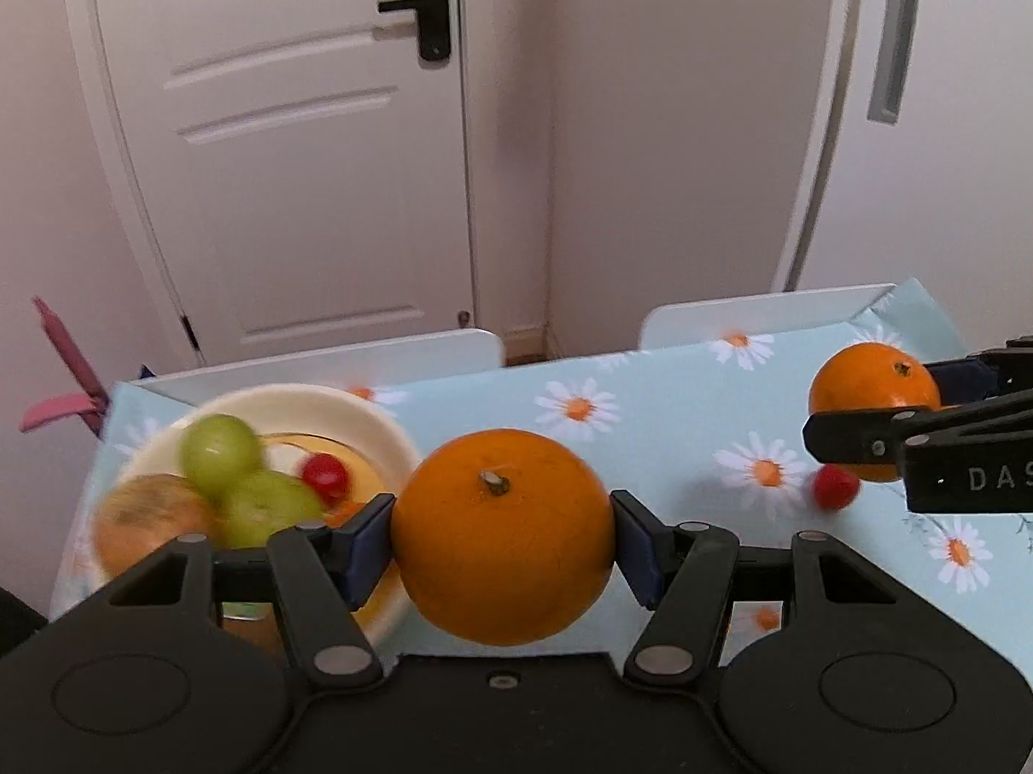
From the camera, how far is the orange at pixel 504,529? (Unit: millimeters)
Somewhere near 118 mm.

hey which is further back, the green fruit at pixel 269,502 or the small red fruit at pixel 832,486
The small red fruit sits farther back.

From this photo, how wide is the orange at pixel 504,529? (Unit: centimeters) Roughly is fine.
About 5 cm.

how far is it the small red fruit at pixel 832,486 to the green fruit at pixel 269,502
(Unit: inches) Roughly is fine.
Best guess: 12 in.

